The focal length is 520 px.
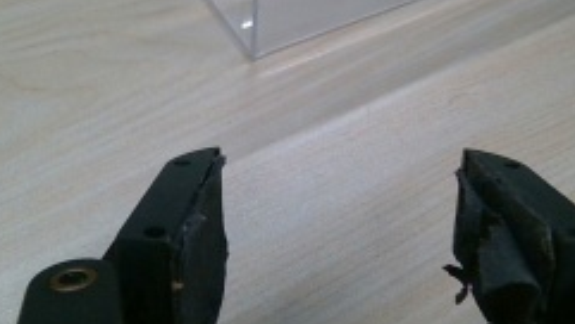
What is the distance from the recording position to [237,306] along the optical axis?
0.132 meters

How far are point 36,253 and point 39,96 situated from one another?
0.053 meters

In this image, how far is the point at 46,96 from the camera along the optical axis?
0.163 meters

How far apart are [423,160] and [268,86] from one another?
0.056m

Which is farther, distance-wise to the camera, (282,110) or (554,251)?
(282,110)

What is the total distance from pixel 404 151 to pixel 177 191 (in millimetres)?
95

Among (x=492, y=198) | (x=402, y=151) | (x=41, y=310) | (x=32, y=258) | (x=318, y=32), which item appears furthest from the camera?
(x=318, y=32)

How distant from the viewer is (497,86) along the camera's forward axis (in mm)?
181

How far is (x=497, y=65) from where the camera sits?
18.7 centimetres

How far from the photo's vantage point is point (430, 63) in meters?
0.185

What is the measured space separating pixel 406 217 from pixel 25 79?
12.7 cm

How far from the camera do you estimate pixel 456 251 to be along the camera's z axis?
0.104 meters

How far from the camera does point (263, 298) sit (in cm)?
13.4

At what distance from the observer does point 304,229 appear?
14.6cm

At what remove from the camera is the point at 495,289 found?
0.081m

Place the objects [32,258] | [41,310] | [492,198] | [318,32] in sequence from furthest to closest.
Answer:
1. [318,32]
2. [32,258]
3. [492,198]
4. [41,310]

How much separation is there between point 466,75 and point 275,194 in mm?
85

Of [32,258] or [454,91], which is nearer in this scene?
[32,258]

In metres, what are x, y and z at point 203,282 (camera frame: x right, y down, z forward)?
(-0.013, 0.019, 0.084)

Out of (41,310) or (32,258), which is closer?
(41,310)

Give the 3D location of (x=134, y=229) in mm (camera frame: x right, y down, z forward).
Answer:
(-22, 10, 75)

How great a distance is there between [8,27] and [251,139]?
94 mm

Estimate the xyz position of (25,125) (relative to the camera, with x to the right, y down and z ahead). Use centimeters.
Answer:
(-7.9, -1.1, 15.7)
